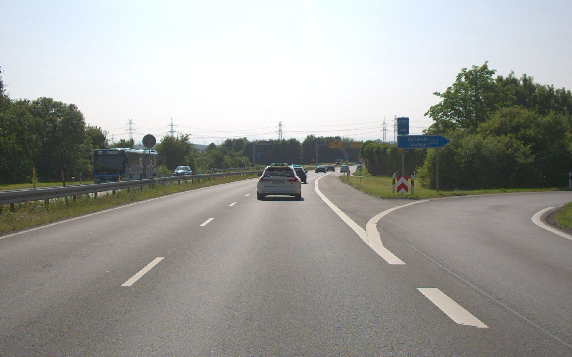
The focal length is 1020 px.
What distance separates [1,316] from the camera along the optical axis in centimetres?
1007

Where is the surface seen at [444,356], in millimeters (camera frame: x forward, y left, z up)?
(8143, -1278, -1441)

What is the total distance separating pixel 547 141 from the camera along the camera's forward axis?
65.0 meters

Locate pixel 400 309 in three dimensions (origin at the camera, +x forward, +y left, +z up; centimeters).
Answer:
(1082, -124, -142)

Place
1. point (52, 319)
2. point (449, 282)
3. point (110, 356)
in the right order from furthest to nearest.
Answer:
point (449, 282), point (52, 319), point (110, 356)

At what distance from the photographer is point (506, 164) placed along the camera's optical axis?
207ft

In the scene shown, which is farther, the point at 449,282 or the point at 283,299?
the point at 449,282

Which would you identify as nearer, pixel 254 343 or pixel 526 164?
pixel 254 343

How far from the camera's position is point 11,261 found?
51.3ft

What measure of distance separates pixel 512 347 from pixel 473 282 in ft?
15.8

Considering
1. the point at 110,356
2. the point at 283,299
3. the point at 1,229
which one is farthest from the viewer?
the point at 1,229

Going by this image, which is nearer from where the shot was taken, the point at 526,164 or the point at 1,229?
the point at 1,229

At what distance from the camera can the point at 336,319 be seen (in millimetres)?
10052

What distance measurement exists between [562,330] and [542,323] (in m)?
0.36

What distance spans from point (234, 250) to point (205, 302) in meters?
6.82

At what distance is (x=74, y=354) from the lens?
820 cm

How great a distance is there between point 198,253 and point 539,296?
6891 mm

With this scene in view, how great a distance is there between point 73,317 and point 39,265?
523cm

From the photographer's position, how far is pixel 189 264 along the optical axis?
1532 centimetres

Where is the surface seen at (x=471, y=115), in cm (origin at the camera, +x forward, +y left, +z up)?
(7527, -1384, 433)

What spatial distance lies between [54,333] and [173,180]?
48.2 meters

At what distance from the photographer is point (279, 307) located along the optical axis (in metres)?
10.9

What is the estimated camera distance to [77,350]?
828cm
